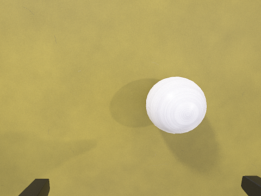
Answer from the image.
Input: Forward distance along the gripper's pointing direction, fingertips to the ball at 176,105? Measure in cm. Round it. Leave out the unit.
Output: 4
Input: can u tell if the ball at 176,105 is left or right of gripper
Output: right
